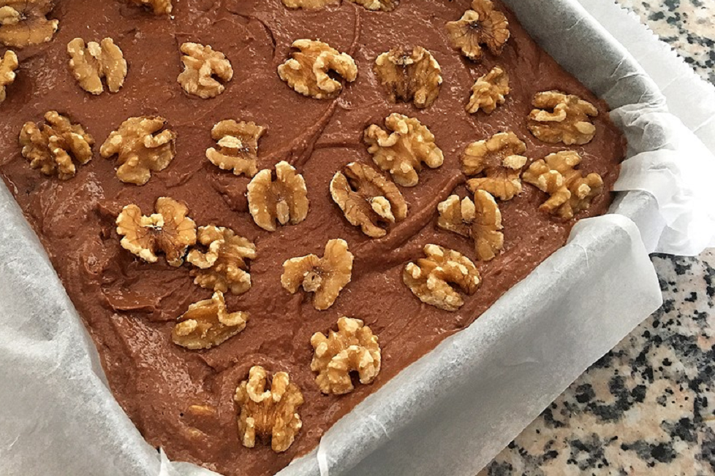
Camera distance of the walnut @ <268, 409>, in centimetres? Round it.
Answer:
Approximately 38 cm
the walnut @ <268, 409>, width
(in centimetres) Round it.
Answer:
Approximately 2 cm
